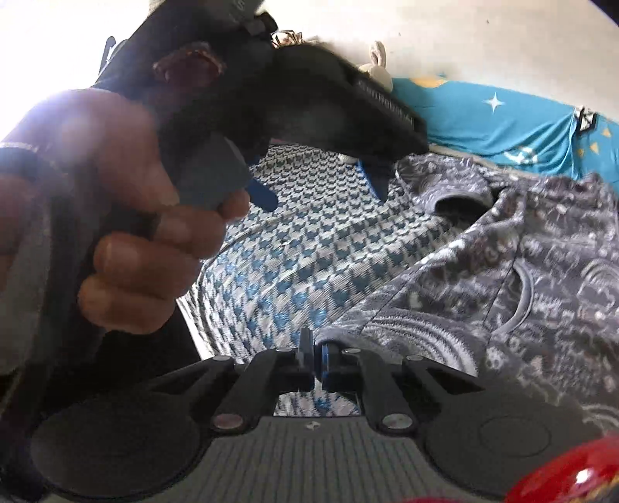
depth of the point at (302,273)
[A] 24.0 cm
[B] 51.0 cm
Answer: A
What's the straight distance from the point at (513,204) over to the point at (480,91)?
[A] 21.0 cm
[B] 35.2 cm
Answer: B
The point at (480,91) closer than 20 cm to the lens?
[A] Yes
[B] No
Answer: B
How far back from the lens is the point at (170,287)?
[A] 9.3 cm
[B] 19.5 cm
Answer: A
